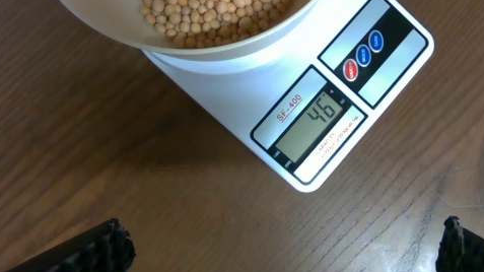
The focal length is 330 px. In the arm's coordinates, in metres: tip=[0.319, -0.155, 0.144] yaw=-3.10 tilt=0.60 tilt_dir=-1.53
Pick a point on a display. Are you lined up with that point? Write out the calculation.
Display: at (314, 118)
Spot straight below the gripper: (286, 201)
Offset right in the picture ≈ 0.019 m
Offset up in the picture ≈ 0.060 m
Picture right, in the arm's axes = (cos(yaw), sin(yaw)) = (cos(-3.10), sin(-3.10)) = (-0.999, -0.042)
Picture up, in the arm's axes = (-sin(yaw), cos(yaw)) = (0.042, -0.999)
Move = offset right × picture right + offset up × picture up = 0.019 × (-0.999, -0.042) + 0.060 × (0.042, -0.999) = (-0.016, -0.061) m
Target = tip + move = (0.319, -0.155) + (-0.016, -0.061) = (0.303, -0.216) m
Distance to move = √((-0.016)² + (-0.061)²) = 0.063 m
Lined up (within 0.02 m)? 0.063 ≥ 0.02, so no
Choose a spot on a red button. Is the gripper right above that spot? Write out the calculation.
Red button: at (351, 69)
Spot straight below the gripper: (286, 201)
Offset right in the picture ≈ 0.046 m
Offset up in the picture ≈ 0.097 m
Picture right, in the arm's axes = (cos(yaw), sin(yaw)) = (cos(-3.10), sin(-3.10)) = (-0.999, -0.042)
Picture up, in the arm's axes = (-sin(yaw), cos(yaw)) = (0.042, -0.999)
Move = offset right × picture right + offset up × picture up = 0.046 × (-0.999, -0.042) + 0.097 × (0.042, -0.999) = (-0.042, -0.099) m
Target = tip + move = (0.319, -0.155) + (-0.042, -0.099) = (0.277, -0.254) m
Distance to move = √((-0.042)² + (-0.099)²) = 0.108 m
Lined up (within 0.02 m)? 0.108 ≥ 0.02, so no
